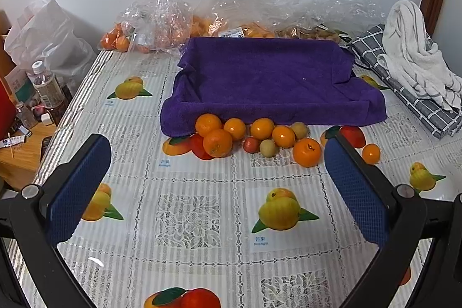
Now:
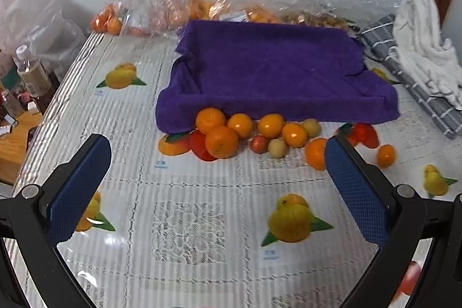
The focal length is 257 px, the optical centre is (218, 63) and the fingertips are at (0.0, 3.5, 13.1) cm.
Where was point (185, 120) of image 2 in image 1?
[186, 125]
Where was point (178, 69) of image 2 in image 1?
[180, 81]
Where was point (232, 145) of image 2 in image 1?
[227, 145]
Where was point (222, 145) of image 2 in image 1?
[218, 145]
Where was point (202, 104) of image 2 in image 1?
[201, 111]
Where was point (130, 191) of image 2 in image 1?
[137, 186]
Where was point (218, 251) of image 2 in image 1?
[213, 236]
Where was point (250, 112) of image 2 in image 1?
[243, 117]
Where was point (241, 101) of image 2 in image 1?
[237, 108]
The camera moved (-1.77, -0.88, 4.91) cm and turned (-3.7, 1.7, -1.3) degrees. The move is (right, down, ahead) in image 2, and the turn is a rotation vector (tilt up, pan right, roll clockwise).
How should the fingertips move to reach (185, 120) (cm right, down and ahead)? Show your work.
Match in image 1: (186, 125)
Lens distortion: small
Corrected for the turn = (186, 125) rotated by (3.7, -1.7, 1.3) degrees = (177, 107)
Parallax in y = 107 - 120 = -13 px
Pixels from centre = 107 - 63 = 44 px
Depth = (focal length * move down - pixels from centre * move ahead) / parallax = (257 * (-0.88) - 44 * 4.91) / (-13) = (-226.16 - 216.04) / (-13) = -442.2 / (-13) = 34.0 cm
Right of the camera ≈ -4.5 cm
Down from the camera ≈ 7.7 cm
Offset = (right, down, depth) - fingertips = (-4.5, 7.7, 34.0) - (0.0, 3.5, 13.1) = (-4.5, 4.2, 20.9) cm
If I closed now, would that point be between the fingertips? no
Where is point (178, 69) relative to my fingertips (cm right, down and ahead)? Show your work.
Match in image 1: (180, 81)
Lens distortion: small
Corrected for the turn = (180, 81) rotated by (3.7, -1.7, 1.3) degrees = (172, 63)
Parallax in x = 172 - 178 = -6 px, too small to triangulate
Depth by eye ≈ 38.8 cm
Right of the camera = (x - centre x) * depth / focal length = (178 - 218) * 38.8 / 257 = -6.0 cm
Down from the camera = (y - centre y) * depth / focal length = (69 - 63) * 38.8 / 257 = 0.9 cm
Offset = (right, down, depth) - fingertips = (-6.0, 0.9, 38.8) - (0.0, 3.5, 13.1) = (-6.0, -2.6, 25.7) cm
If I closed now, would that point be between the fingertips? no
